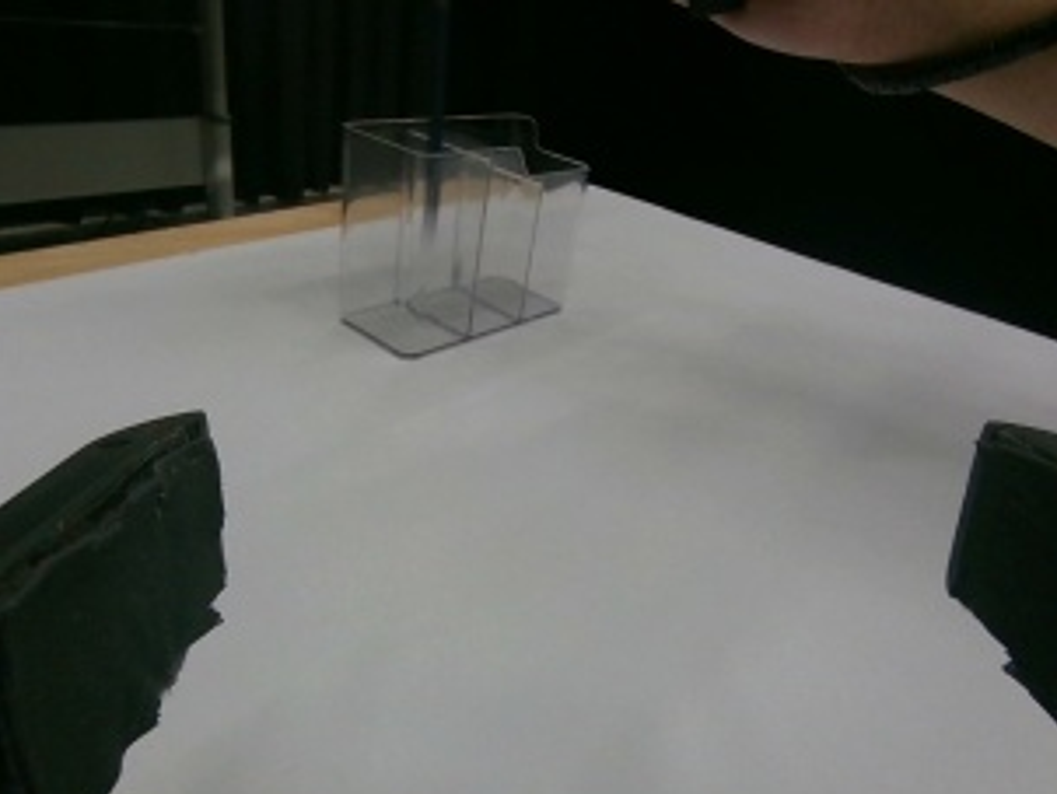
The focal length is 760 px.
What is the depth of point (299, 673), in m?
0.21
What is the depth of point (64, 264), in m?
0.47
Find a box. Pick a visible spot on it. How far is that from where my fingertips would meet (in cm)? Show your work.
Where the fingertips would meet: at (579, 470), depth ≈ 11.4 cm
Box: at (463, 229), depth ≈ 36.7 cm
Ahead = object depth - fingertip depth = 36.7 - 11.4 = 25.3 cm
Right of the fingertips ≈ -3.4 cm
Down from the fingertips ≈ -10.0 cm
Distance = √(ahead² + right² + down²) = √(25.3² + (-3.4)² + (-10.0)²) = 27.4 cm
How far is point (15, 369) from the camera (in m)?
0.33
